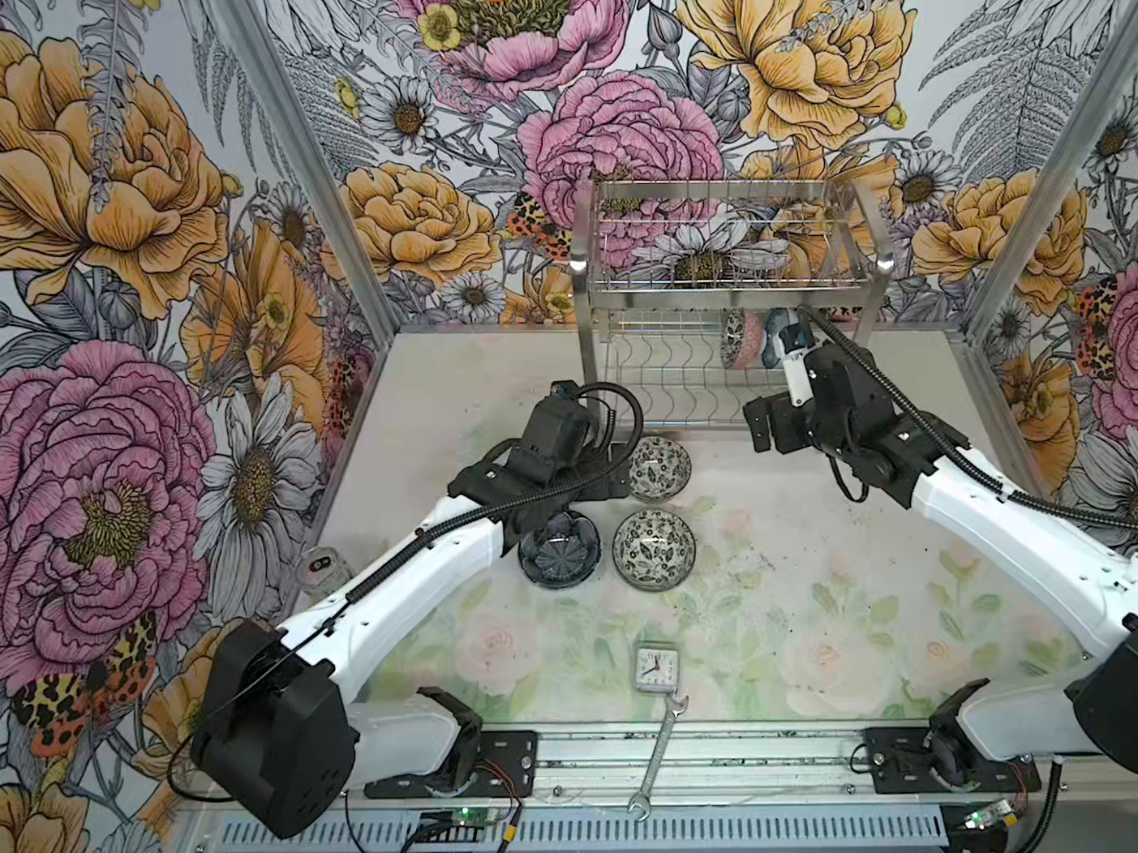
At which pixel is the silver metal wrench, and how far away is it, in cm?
(672, 710), 79.0 cm
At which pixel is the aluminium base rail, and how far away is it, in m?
(570, 791), 0.743 m
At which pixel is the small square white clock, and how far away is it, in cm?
(658, 661), 81.4 cm
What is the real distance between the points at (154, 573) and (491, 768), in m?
0.442
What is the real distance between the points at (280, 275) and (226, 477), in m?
0.304
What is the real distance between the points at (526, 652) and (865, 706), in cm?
45.5
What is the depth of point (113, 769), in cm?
63.9
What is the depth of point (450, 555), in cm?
51.0
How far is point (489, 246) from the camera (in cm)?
111.4
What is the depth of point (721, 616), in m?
0.872
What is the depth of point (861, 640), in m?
0.855
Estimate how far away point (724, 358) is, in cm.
115.3
